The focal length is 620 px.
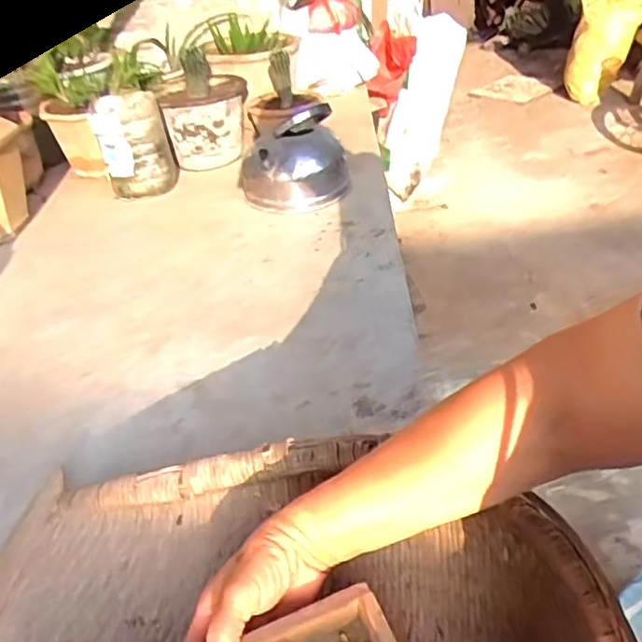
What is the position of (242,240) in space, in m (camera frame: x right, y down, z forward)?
(-0.143, -0.146, 1.116)

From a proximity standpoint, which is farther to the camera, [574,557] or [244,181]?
[244,181]

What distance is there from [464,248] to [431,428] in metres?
2.204

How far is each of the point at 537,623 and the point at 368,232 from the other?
0.756m

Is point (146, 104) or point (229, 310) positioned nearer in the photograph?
point (229, 310)

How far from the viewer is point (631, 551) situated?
1.337 meters

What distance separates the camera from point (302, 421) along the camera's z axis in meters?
0.767

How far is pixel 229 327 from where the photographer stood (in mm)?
926

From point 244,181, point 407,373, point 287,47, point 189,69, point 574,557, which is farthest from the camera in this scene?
point 287,47

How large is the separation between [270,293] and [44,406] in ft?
1.245

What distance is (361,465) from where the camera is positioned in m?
0.433

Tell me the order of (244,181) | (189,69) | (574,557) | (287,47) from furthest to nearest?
(287,47)
(189,69)
(244,181)
(574,557)

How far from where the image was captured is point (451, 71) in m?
2.633

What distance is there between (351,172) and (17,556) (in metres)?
0.925

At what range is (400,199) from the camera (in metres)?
2.520

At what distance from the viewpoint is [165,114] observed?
133.0 centimetres

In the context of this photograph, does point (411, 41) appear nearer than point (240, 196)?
No

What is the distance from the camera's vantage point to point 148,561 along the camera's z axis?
569 mm

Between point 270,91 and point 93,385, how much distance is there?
3.002 ft

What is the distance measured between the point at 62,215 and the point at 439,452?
3.447 ft

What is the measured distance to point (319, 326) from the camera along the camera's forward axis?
35.21 inches

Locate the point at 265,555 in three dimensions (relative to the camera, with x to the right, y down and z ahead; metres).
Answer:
(-0.039, 0.163, 0.430)

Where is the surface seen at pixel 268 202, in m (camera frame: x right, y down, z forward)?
(-0.102, -0.228, 1.194)
